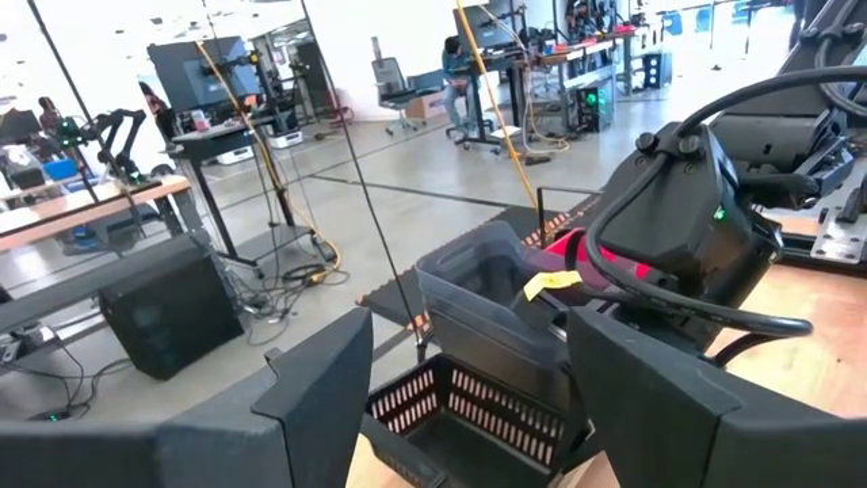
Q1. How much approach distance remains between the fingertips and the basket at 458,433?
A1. approx. 25.7 cm

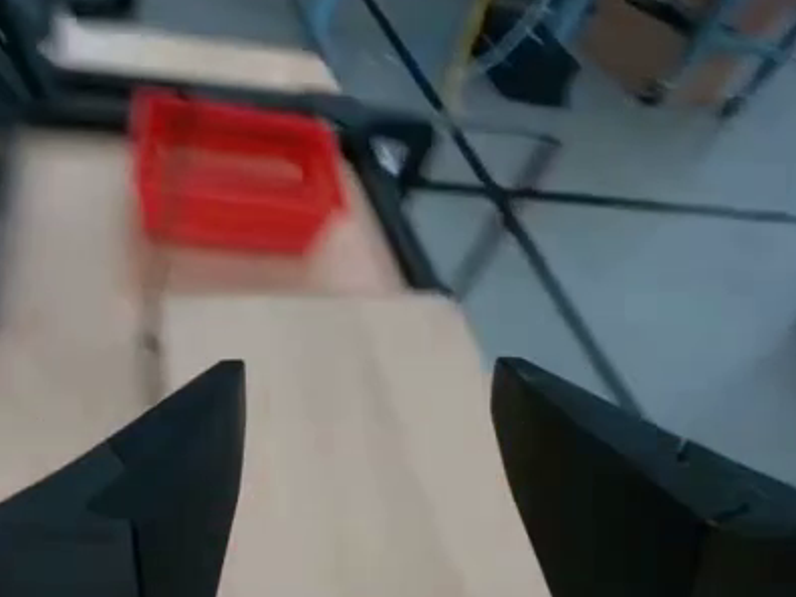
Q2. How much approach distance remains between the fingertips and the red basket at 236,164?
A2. approx. 43.0 cm

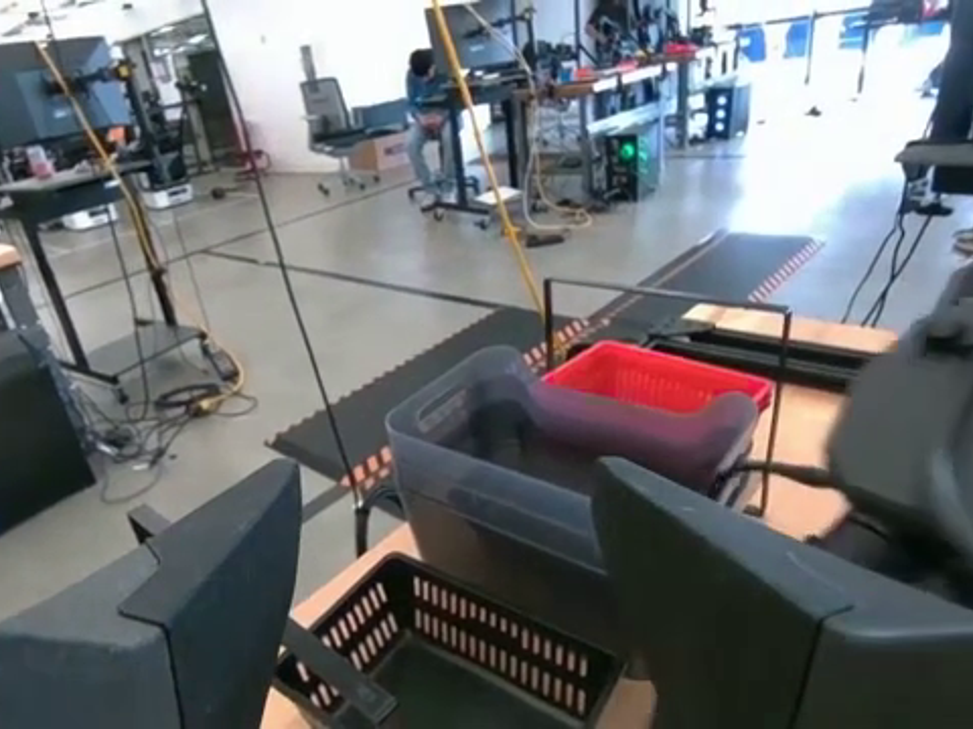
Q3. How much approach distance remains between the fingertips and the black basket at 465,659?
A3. approx. 24.0 cm

